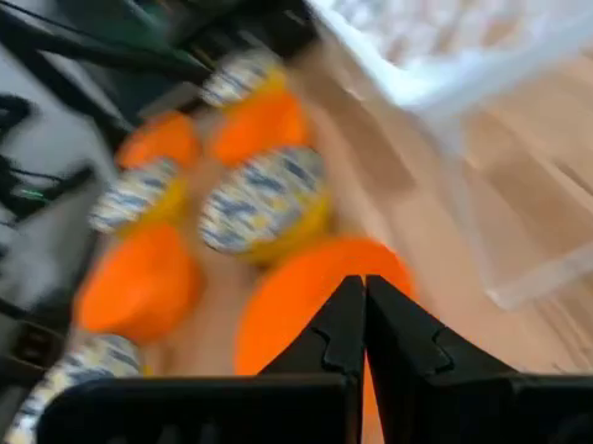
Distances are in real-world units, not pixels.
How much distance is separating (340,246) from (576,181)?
0.164m

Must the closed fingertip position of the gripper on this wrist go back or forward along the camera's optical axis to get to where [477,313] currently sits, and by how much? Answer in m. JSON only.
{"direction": "forward", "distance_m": 0.122}

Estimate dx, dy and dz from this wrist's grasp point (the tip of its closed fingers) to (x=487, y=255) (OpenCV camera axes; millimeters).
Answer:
(104, 3, 143)

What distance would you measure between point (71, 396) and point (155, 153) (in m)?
0.670

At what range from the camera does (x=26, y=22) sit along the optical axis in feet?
2.122

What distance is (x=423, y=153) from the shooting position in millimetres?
347

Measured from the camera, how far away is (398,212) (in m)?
0.316

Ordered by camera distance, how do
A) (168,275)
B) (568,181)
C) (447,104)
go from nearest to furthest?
(447,104) < (568,181) < (168,275)

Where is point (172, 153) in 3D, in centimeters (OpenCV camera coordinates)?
(-19.0, -10.6, 63.6)

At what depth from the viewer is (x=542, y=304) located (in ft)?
0.702

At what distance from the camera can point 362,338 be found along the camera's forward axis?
0.069m

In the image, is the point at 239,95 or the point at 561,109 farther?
the point at 239,95

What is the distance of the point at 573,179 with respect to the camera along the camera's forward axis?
253 millimetres

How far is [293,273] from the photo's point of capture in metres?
0.287

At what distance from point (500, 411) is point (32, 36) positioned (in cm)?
81.0

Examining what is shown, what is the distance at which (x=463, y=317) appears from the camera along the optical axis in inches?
9.20

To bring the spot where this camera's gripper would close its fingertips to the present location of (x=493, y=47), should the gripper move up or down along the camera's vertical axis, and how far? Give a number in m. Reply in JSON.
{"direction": "up", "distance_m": 0.082}

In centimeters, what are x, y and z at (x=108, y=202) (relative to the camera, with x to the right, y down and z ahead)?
(-23.8, -2.4, 52.8)

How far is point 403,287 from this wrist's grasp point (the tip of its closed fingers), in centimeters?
12.7

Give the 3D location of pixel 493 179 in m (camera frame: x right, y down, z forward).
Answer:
(0.148, -0.032, 0.288)

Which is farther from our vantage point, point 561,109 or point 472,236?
point 561,109

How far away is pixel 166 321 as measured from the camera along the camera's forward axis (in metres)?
0.369

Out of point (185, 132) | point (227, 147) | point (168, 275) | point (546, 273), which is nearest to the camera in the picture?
point (546, 273)

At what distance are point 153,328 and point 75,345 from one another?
121mm

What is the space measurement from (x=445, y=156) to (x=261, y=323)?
8.06 inches

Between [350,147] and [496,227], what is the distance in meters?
0.189

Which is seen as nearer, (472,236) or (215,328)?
(472,236)
